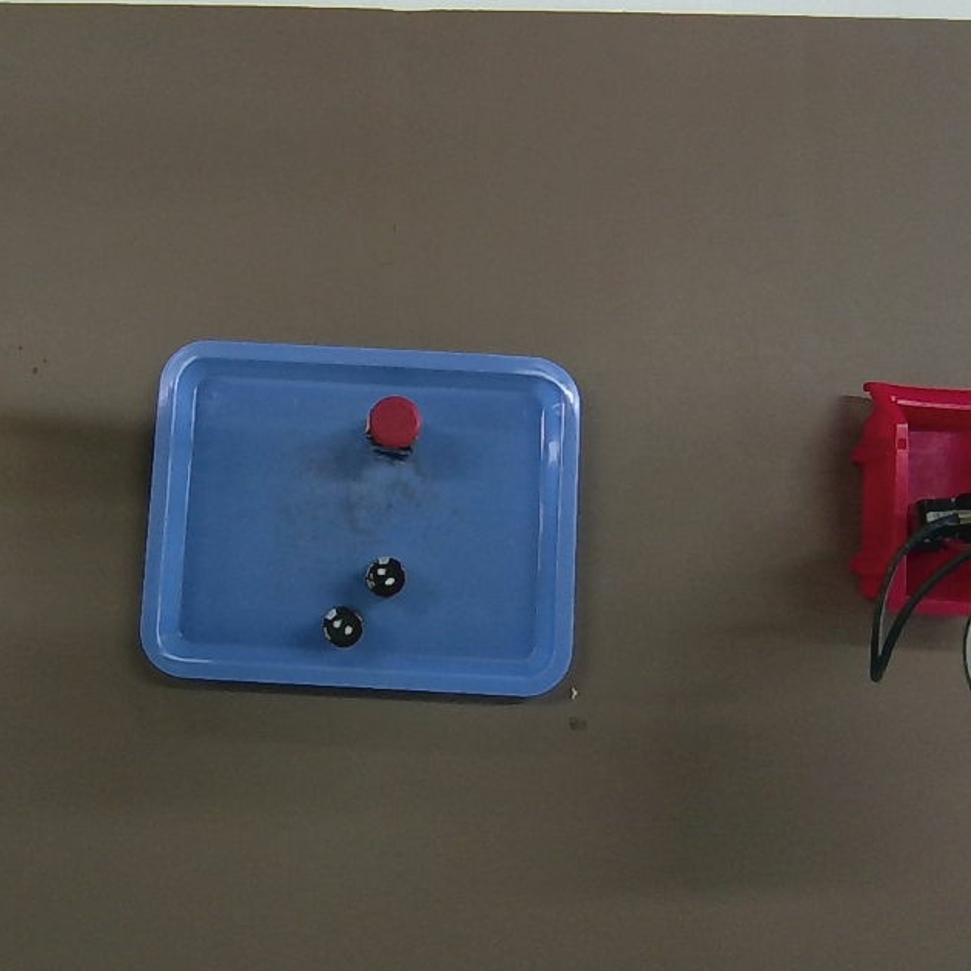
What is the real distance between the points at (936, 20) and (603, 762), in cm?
68.2
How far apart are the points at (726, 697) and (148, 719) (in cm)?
45.9
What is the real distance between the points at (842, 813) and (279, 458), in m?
0.521
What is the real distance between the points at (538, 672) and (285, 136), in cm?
48.6
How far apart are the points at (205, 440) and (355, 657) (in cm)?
21.2
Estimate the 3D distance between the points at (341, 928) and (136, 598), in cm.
30.1
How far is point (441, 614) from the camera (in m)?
0.843
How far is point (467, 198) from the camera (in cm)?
88.3
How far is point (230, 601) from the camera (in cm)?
84.3
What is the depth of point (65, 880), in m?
0.817
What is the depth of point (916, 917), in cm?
81.5
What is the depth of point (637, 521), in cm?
85.0
